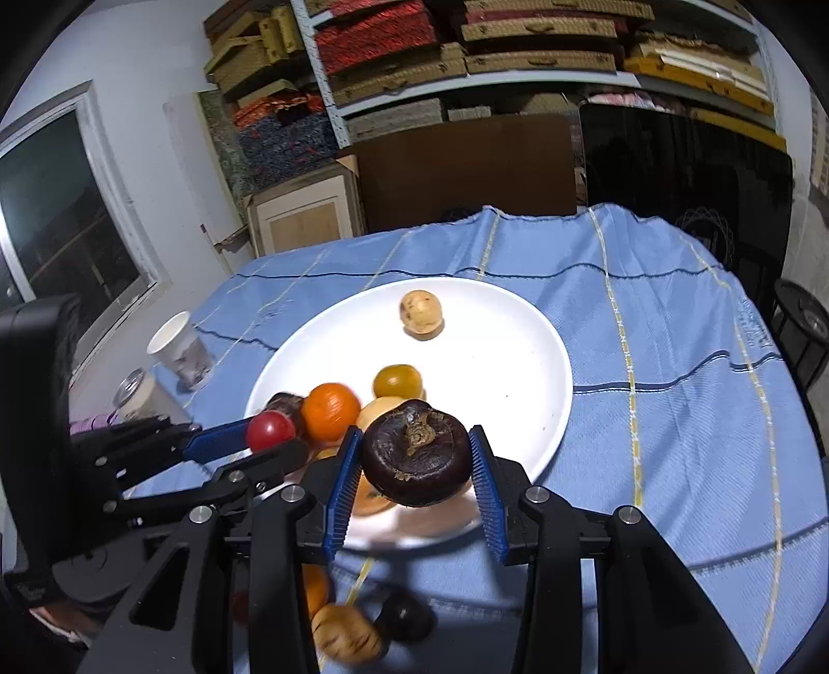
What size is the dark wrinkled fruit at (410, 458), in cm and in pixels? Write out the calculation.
True size ≈ 3.9 cm
Edges: (369, 482), (465, 429)
Size in pixels = √((465 - 369)² + (482 - 429)²) = 110 px
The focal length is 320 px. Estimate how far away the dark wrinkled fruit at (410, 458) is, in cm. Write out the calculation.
Distance = focal length · true size / size in pixels = 320 · 3.9 / 110 = 11.3 cm
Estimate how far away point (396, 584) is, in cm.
15.3
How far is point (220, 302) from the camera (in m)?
0.52
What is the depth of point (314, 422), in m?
0.21
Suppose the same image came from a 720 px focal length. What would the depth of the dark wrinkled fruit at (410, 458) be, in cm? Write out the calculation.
Distance = focal length · true size / size in pixels = 720 · 3.9 / 110 = 25.5 cm
